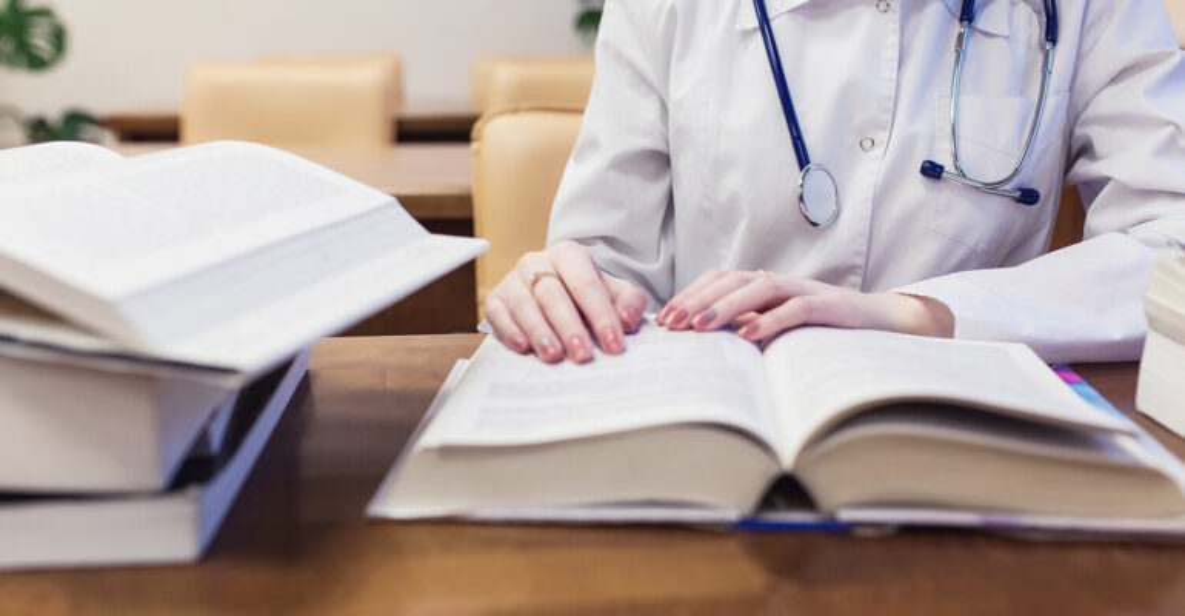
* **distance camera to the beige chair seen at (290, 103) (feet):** 10
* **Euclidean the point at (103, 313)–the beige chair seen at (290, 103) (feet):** 6
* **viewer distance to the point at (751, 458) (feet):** 4
